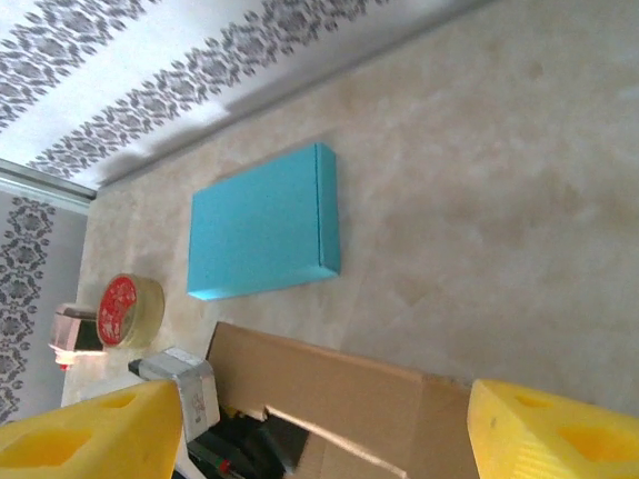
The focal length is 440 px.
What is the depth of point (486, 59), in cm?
38.6
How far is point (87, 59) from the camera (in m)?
0.50
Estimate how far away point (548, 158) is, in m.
0.33
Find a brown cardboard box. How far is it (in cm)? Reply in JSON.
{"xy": [387, 422], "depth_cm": 20.4}
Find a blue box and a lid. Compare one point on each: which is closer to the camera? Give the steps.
Blue box: at (263, 222), depth ≈ 45.9 cm
Lid: at (116, 311), depth ≈ 57.3 cm
Depths: 45.9 < 57.3
Answer: blue box
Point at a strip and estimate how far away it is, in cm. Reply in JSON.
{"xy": [71, 22], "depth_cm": 45.0}
